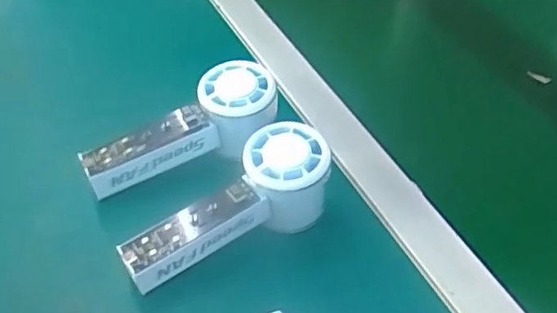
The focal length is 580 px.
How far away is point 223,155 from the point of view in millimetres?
455

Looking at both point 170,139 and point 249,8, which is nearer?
point 170,139

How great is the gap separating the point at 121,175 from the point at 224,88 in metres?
0.099

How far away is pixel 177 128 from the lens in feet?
1.382

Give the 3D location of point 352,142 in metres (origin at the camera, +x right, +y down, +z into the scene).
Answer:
(0.061, -0.012, 0.478)

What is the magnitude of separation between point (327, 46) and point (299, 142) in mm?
1235

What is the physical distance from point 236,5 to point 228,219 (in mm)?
344

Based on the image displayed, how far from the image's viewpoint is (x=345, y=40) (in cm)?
153.3

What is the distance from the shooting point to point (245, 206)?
376mm

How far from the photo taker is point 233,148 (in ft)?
1.480

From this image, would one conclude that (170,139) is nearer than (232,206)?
No

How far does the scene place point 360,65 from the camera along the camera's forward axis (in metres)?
1.585

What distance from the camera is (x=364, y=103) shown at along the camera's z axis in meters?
1.653

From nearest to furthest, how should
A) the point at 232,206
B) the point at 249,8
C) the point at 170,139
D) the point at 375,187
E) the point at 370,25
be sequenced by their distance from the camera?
the point at 232,206 < the point at 170,139 < the point at 375,187 < the point at 249,8 < the point at 370,25

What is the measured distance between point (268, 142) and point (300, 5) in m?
1.199

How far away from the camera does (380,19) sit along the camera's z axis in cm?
145.2

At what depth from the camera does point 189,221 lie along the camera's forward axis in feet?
1.213

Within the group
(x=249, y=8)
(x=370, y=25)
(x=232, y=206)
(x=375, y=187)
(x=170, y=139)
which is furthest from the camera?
(x=370, y=25)

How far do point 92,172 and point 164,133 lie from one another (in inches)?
2.28

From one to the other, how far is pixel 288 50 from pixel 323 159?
0.232 m

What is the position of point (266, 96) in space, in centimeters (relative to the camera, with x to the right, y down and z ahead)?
(-0.9, -4.4, 42.1)

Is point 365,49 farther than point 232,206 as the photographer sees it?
Yes

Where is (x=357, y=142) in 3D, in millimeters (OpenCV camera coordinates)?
(65, -12, 477)
